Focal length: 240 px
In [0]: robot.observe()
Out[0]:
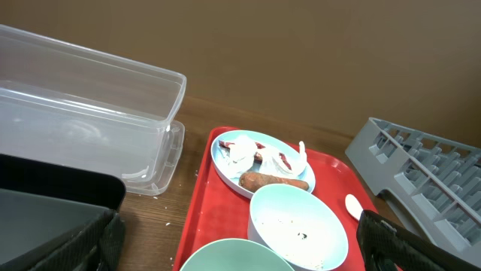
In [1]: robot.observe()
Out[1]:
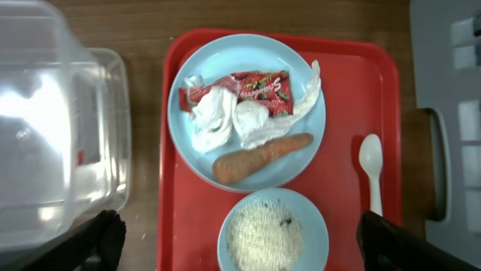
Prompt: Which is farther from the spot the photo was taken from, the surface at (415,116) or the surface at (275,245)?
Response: the surface at (415,116)

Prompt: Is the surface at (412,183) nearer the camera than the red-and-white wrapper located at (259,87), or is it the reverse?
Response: the red-and-white wrapper located at (259,87)

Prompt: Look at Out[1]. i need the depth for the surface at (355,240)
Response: about 31.3 centimeters

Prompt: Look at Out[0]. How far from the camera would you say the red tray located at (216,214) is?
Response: about 31.9 centimeters

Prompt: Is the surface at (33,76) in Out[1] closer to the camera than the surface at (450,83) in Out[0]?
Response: yes

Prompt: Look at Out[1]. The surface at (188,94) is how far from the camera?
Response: about 27.6 centimeters

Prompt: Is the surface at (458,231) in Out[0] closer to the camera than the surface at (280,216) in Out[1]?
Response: no

